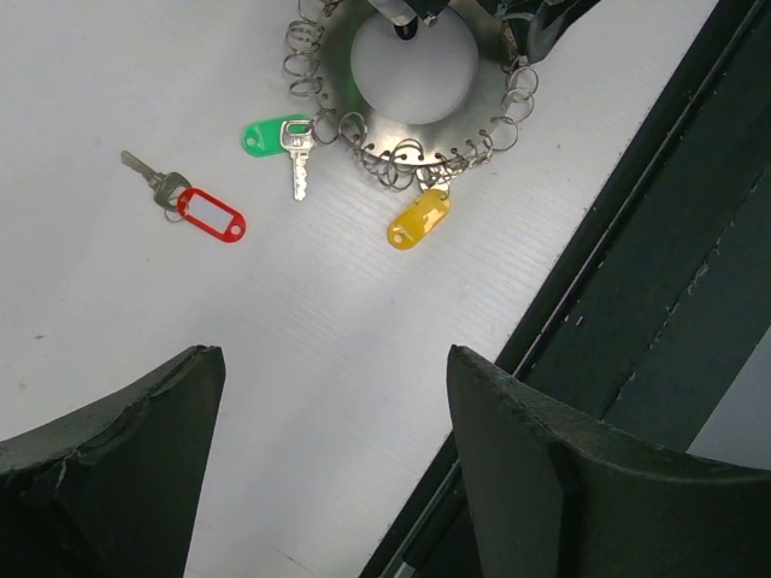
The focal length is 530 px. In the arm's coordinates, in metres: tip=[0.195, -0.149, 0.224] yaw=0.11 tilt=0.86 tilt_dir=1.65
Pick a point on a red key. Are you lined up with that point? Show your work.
Red key: pixel (207, 214)
Where the gripper would land, going straight down: (326, 316)
Error right in the image ~ -0.079 m
Error up in the image ~ 0.067 m
Image right, in the arm's axes = (cos(yaw), sin(yaw)) = (cos(0.11), sin(0.11)) = (0.994, 0.110)
Image up, in the arm's axes = (-sin(yaw), cos(yaw)) = (-0.110, 0.994)
Move = error right * image right + error up * image up = -0.079 * (0.994, 0.110) + 0.067 * (-0.110, 0.994) = (-0.086, 0.058) m
New position = tip + move = (0.195, -0.149) + (-0.086, 0.058) = (0.109, -0.091) m
Distance to move = sqrt((-0.086)**2 + 0.058**2) = 0.104 m
Lined up (within 0.02 m)? 0.104 >= 0.02, so no
